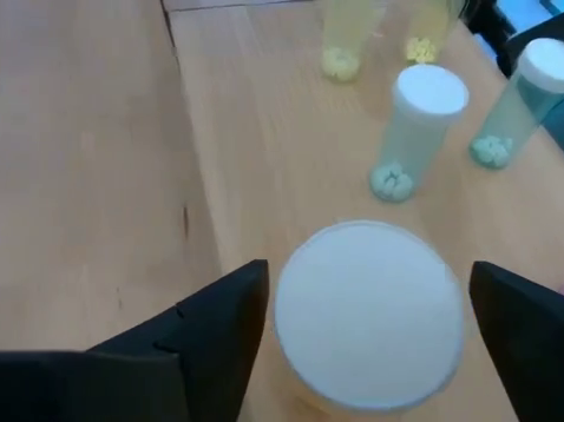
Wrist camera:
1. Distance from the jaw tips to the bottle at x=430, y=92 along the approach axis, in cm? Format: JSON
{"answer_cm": 4.7}
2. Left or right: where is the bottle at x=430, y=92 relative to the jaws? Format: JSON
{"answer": "right"}
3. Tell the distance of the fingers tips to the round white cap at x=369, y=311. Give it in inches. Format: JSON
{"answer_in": 0.8}
